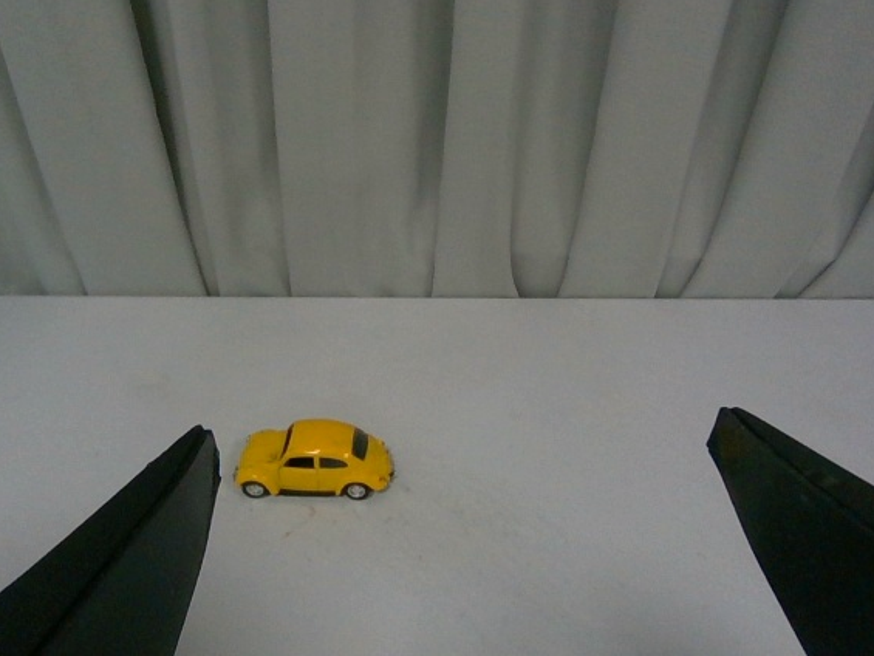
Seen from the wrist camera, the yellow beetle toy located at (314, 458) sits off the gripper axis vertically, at twenty centimetres down.
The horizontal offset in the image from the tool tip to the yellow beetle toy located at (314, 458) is five centimetres to the left.
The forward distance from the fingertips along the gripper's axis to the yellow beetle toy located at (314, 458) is nineteen centimetres.
